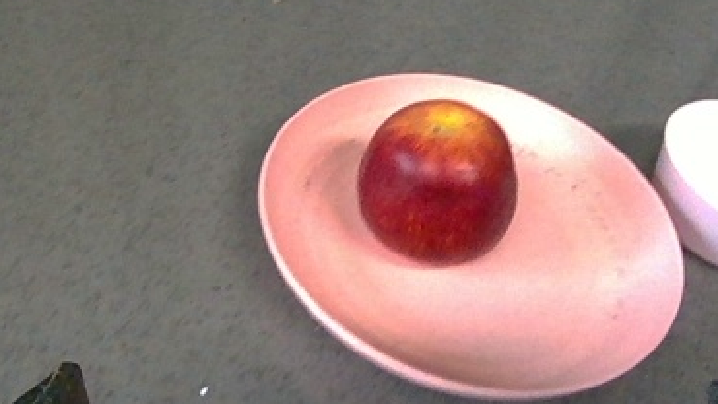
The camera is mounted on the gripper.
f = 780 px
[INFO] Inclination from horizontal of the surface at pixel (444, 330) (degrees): 1
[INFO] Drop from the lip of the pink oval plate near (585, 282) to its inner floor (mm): 24
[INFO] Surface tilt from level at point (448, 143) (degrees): 14
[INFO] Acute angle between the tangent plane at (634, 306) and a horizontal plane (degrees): 37
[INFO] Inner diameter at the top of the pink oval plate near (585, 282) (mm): 211
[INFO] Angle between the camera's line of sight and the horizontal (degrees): 43
